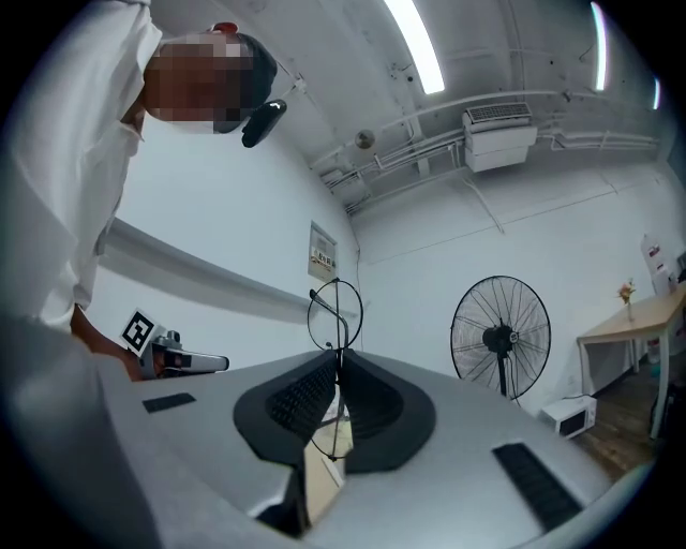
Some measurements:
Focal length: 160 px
camera to the surface at <367, 217> distance pls
(A) 126 cm (B) 251 cm (C) 500 cm
B
dist the surface at <304, 275> to the surface at <397, 139>?
(A) 203 cm (B) 1182 cm (C) 365 cm (D) 657 cm
A
Find the distance between the surface at <424, 288> and the camera.
(A) 171 cm (B) 543 cm (C) 305 cm
A
Camera-to-surface at <209, 198> range?
(A) 67 cm (B) 124 cm (C) 36 cm (D) 20 cm
A
depth from camera for the surface at <397, 139>
(A) 170 cm (B) 112 cm (C) 74 cm (D) 258 cm
A
Which one is closer up, the surface at <219, 241> or the surface at <323, 216>?
(A) the surface at <219, 241> (B) the surface at <323, 216>
A
What is the direct line distance between the surface at <323, 216> and the surface at <367, 217>?
(A) 63 cm (B) 40 cm (C) 99 cm (D) 25 cm
C
